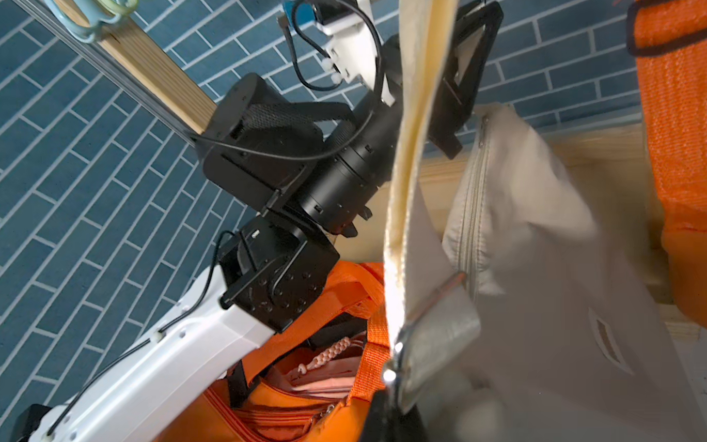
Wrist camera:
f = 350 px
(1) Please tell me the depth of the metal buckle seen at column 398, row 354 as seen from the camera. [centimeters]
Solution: 8.0
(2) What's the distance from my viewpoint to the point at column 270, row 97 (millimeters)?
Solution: 226
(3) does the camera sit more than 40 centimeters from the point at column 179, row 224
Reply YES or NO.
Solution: YES
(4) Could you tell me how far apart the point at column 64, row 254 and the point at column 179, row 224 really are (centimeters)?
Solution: 20.8
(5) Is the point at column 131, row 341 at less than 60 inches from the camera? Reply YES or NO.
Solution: YES
